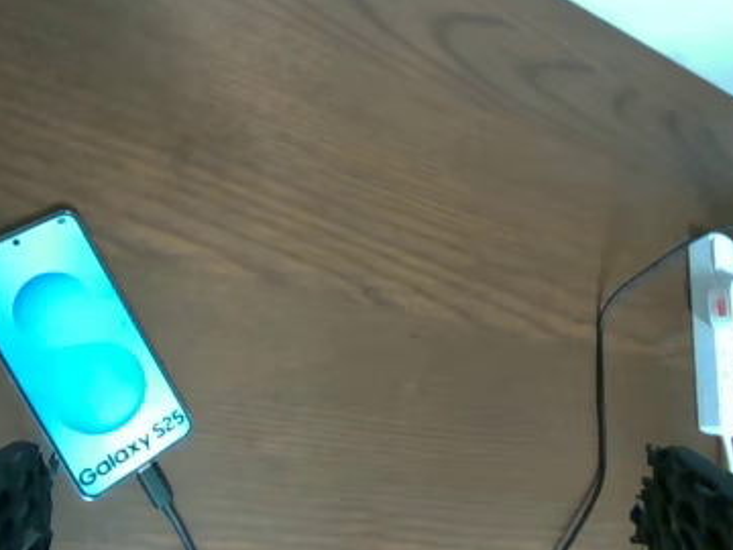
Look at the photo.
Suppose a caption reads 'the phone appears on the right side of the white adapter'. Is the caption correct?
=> no
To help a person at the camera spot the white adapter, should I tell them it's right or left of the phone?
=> right
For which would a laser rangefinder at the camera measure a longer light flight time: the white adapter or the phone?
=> the white adapter
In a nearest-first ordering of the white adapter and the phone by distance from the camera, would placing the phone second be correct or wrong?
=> wrong
